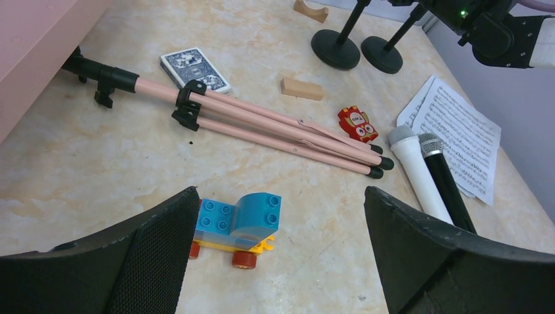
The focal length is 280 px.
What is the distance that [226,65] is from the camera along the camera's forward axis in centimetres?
46.8

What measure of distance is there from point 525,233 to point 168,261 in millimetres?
695

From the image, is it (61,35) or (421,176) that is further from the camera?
(421,176)

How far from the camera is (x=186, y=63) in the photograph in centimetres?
41.3

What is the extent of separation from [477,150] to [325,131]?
16.61 inches

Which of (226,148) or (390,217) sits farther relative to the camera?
(226,148)

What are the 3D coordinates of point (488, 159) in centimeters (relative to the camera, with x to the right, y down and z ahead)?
(46.3, 0.5, 62.7)

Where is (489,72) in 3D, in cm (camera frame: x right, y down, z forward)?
(55.4, -22.6, 74.5)

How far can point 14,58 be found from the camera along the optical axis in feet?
0.706

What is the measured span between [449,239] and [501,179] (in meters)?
0.689

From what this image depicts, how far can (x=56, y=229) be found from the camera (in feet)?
0.898

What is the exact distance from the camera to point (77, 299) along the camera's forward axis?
6.1cm

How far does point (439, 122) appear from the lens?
0.628m

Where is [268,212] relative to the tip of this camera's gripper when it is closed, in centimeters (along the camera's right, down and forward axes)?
(-1.2, 2.9, 9.5)

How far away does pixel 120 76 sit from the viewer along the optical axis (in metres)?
0.332

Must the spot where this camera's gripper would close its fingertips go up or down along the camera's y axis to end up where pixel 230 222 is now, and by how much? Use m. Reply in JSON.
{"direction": "down", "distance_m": 0.044}

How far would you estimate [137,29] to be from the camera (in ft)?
1.423

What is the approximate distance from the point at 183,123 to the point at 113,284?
0.296 meters

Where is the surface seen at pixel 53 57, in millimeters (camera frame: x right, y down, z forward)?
(-205, -90, 251)

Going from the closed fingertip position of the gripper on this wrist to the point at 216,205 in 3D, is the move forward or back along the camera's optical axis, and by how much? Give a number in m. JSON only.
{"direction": "forward", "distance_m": 0.130}

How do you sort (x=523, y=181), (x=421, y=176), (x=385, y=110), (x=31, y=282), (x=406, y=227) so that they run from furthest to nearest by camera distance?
1. (x=523, y=181)
2. (x=385, y=110)
3. (x=421, y=176)
4. (x=406, y=227)
5. (x=31, y=282)

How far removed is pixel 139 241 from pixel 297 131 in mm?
318

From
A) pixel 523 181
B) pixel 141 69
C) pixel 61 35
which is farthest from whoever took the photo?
pixel 523 181

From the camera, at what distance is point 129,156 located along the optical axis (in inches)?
13.20

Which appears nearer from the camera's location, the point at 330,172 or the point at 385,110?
the point at 330,172

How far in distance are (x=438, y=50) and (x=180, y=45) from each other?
2.560 ft

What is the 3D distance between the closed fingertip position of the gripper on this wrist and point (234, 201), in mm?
221
